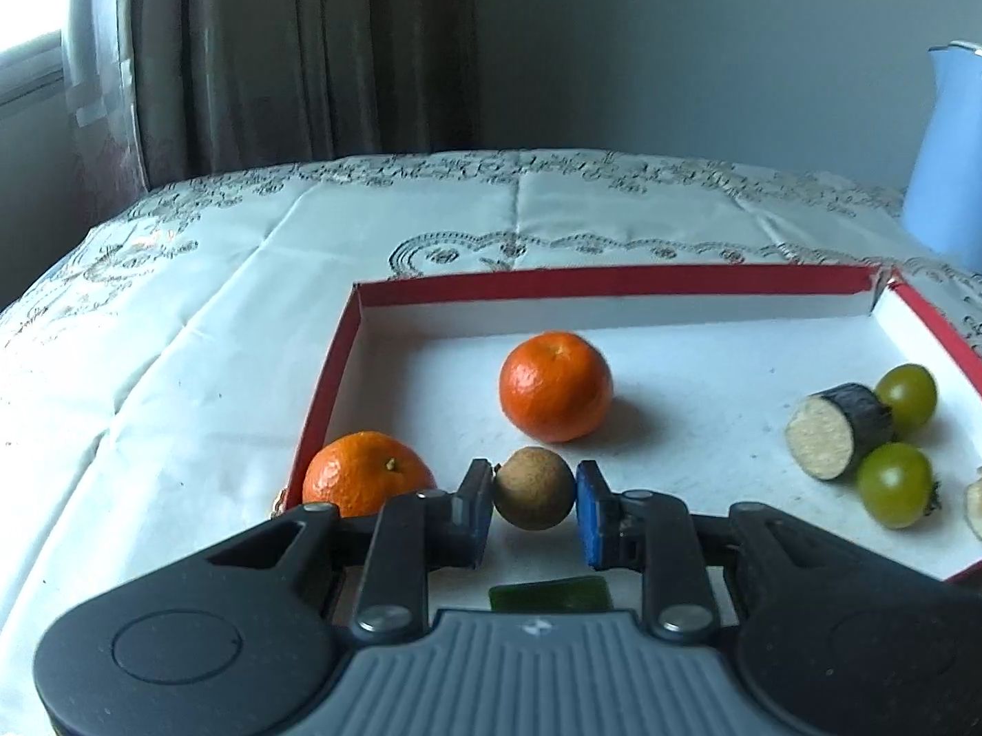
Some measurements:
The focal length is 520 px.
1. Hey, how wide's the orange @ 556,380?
4.3 centimetres.
